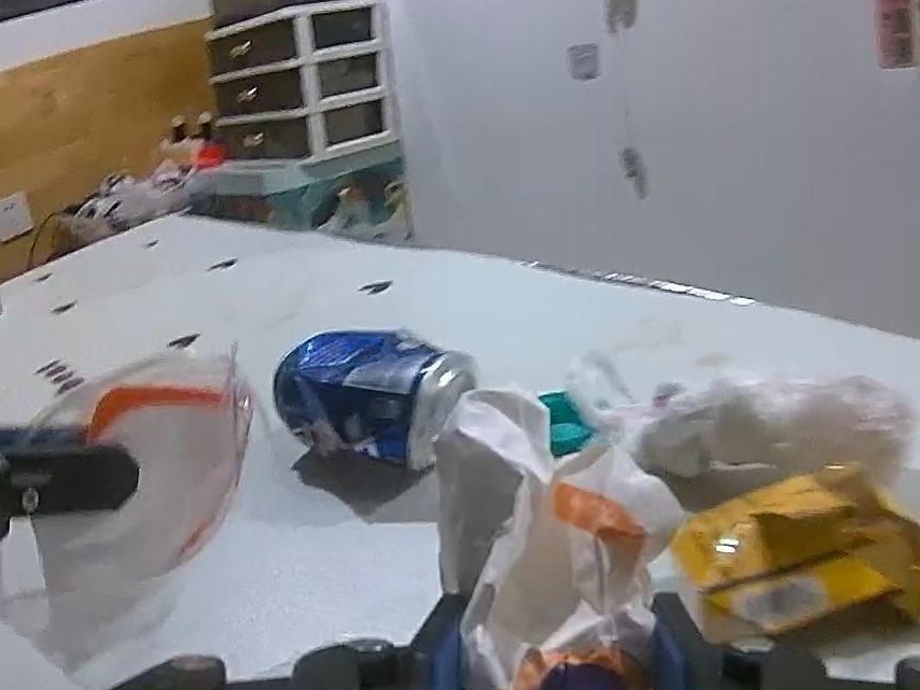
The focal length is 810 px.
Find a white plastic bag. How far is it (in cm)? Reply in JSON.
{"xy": [551, 553], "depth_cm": 13.3}
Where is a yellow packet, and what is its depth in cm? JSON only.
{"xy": [803, 549], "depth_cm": 27.1}
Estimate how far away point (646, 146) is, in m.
1.152
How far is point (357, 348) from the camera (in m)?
0.403
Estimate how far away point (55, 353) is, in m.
0.638
